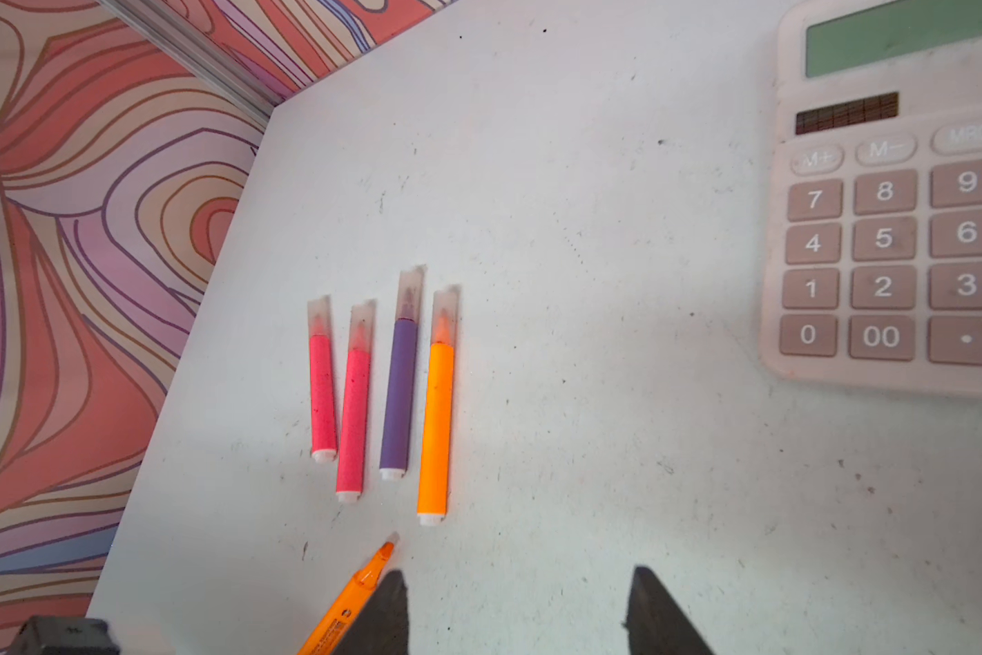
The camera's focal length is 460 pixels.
Should the robot move its gripper left or right to get away from the purple pen @ (414, 277)?

Right.

Does going left move the gripper toward the orange pen @ (432, 501)? (Y/N)

Y.

quick one: does the pink pen @ (363, 315) have to move left or right to line up with the gripper?

Right.

